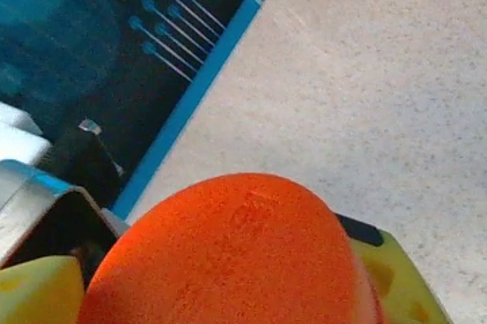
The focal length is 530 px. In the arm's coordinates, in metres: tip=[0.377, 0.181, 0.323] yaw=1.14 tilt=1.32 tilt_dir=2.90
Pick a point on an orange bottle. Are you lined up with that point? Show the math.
Orange bottle: pixel (234, 299)
Going straight down, the gripper lands at: (315, 284)
Offset right in the picture ≈ -0.006 m
Offset up in the picture ≈ -0.007 m
Picture right, in the arm's axes = (cos(yaw), sin(yaw)) = (cos(1.14), sin(1.14)) = (0.418, 0.909)
Picture up, in the arm's axes = (-sin(yaw), cos(yaw)) = (-0.909, 0.418)
Move = offset right × picture right + offset up × picture up = -0.006 × (0.418, 0.909) + (-0.007) × (-0.909, 0.418) = (0.004, -0.008) m
Goal = tip + move = (0.377, 0.181) + (0.004, -0.008) = (0.381, 0.173) m
Length of the move = √(0.004² + (-0.008)²) = 0.009 m
Lined up (within 0.02 m)? 0.009 < 0.02, so yes
